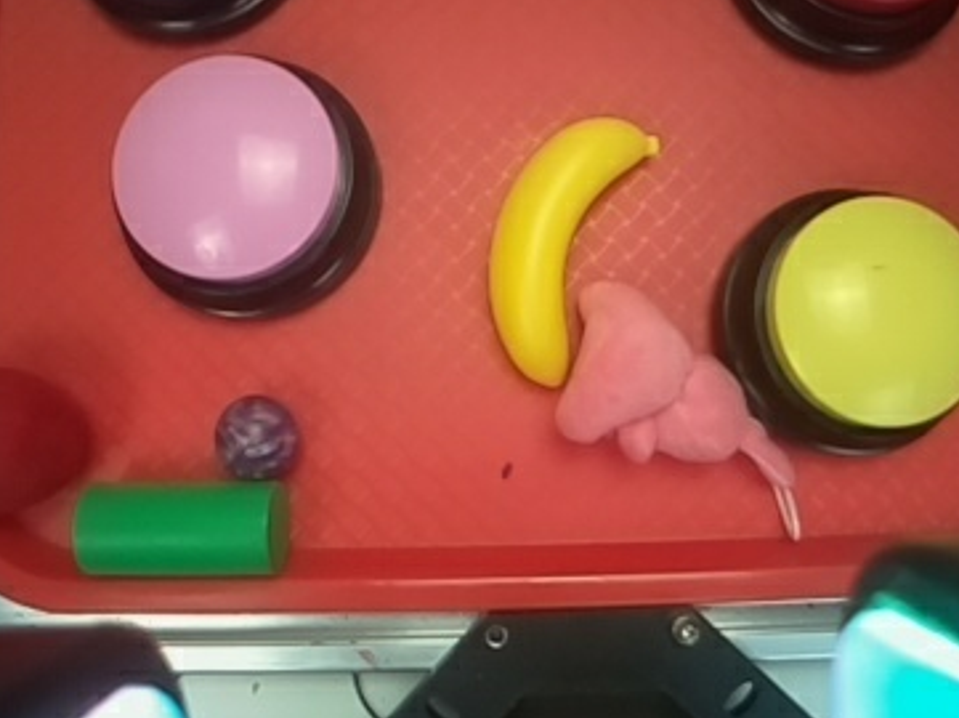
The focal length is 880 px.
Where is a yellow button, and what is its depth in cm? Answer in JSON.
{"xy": [880, 323], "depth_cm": 25.7}
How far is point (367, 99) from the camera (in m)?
0.298
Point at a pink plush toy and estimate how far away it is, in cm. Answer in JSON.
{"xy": [638, 389], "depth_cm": 25.7}
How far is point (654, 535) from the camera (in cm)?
29.0
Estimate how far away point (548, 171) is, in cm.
27.7
